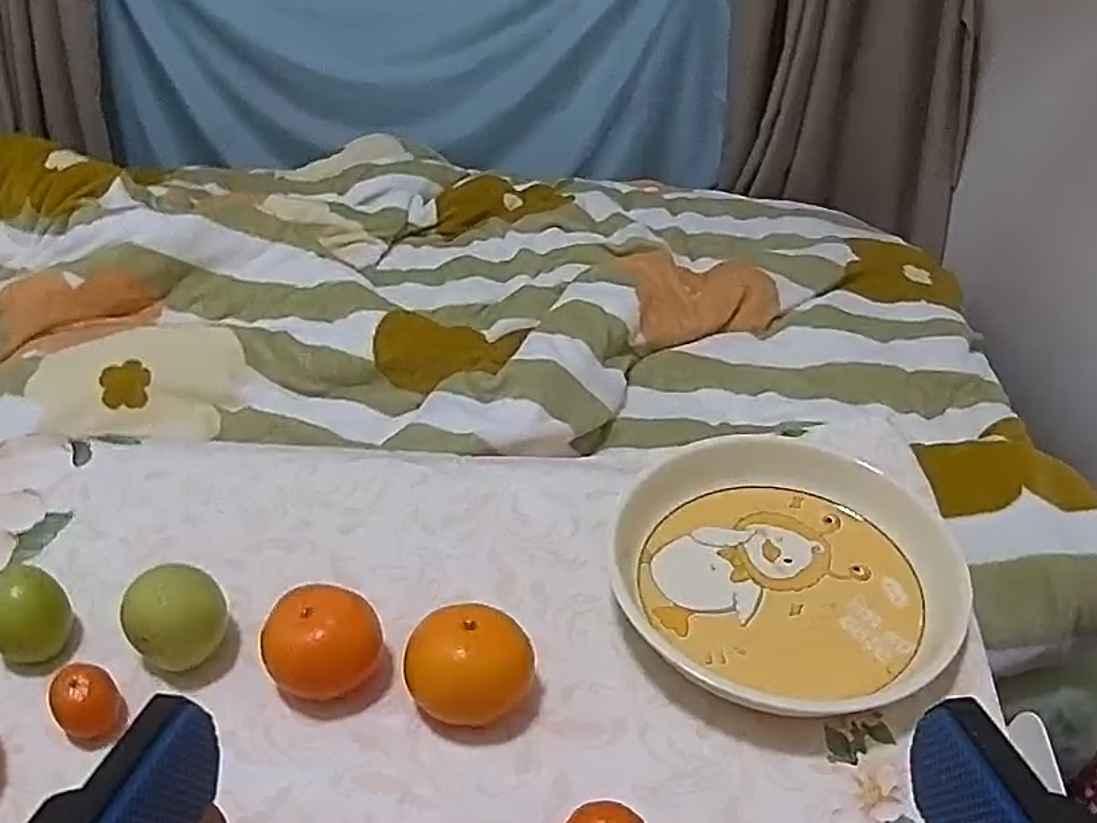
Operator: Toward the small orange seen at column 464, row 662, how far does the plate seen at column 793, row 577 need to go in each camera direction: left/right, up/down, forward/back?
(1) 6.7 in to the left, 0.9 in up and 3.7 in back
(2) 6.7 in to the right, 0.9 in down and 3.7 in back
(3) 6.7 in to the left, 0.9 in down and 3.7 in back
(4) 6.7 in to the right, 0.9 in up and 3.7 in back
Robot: 3
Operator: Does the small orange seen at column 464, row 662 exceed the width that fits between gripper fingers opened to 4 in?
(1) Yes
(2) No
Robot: 2
